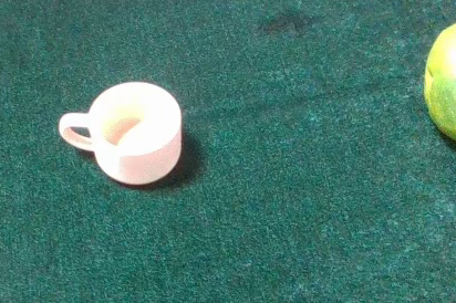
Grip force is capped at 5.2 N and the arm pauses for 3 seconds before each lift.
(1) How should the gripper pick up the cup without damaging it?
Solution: Grip it gently by the handle or the rim and lift it straight up, keeping it level.
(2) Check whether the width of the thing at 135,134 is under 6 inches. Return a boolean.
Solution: True
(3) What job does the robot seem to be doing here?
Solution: Possibly picking up tabletop objects
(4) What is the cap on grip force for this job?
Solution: 5.2 N
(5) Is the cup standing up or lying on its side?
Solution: The cup is standing upright with its open top facing up.
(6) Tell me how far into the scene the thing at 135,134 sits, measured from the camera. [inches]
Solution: ~17.5 inches.
